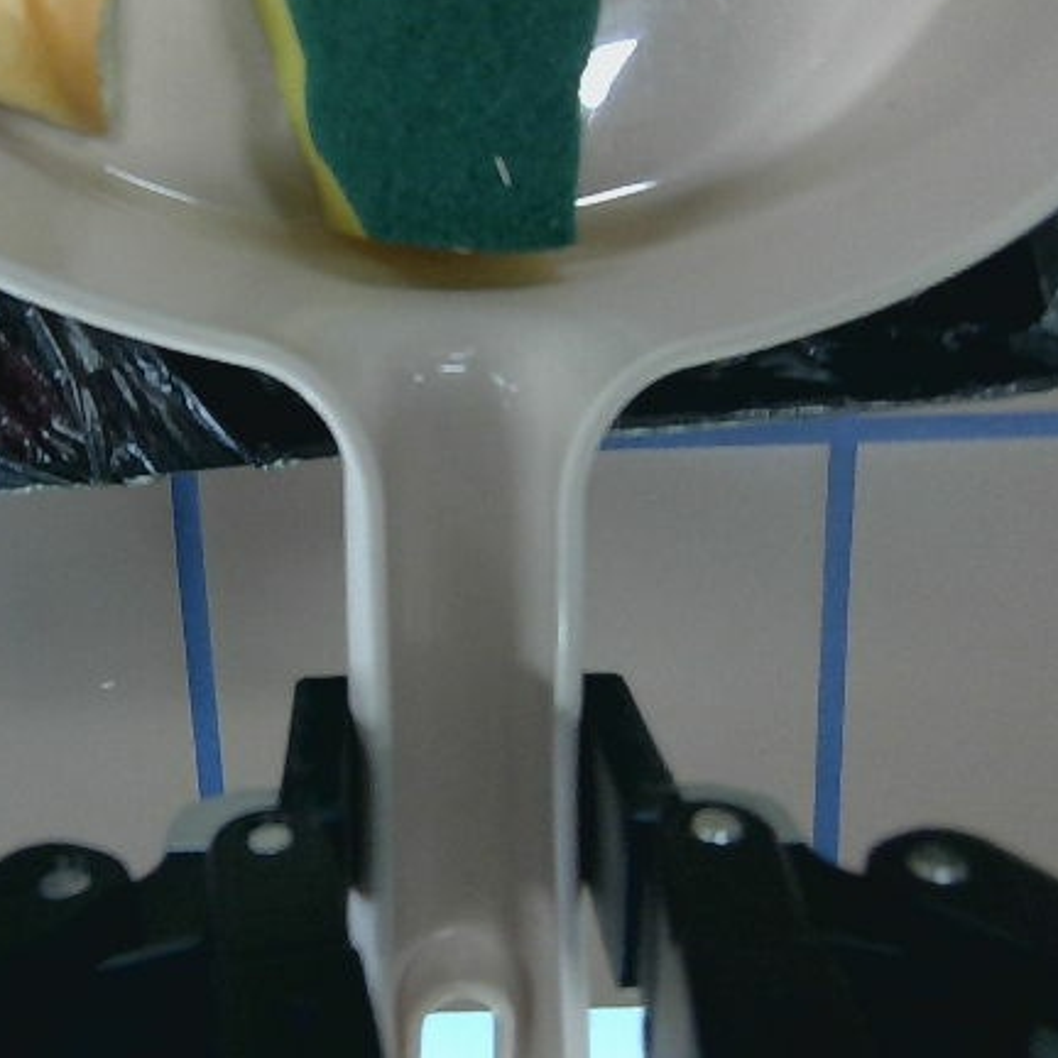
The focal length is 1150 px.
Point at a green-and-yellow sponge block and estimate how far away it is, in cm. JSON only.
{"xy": [424, 6], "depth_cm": 18.4}
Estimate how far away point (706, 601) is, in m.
0.42
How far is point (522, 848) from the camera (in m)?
0.14
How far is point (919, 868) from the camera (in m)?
0.10
